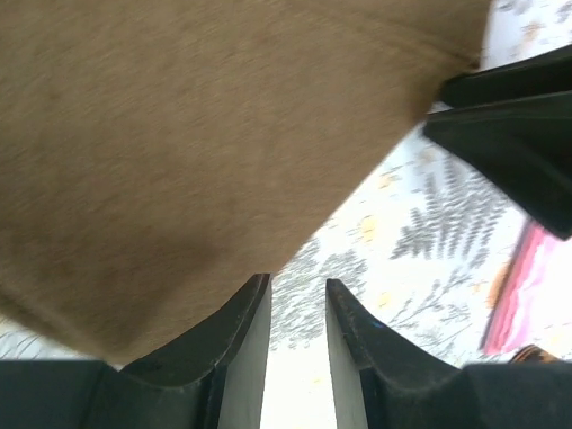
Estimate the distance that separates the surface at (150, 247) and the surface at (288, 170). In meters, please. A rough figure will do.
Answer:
0.06
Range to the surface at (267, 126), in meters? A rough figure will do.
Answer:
0.17
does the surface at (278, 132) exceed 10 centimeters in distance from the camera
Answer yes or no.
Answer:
yes
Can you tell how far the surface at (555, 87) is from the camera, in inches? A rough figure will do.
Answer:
7
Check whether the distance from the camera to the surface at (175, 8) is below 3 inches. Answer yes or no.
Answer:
no
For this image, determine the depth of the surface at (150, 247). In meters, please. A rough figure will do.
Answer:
0.14
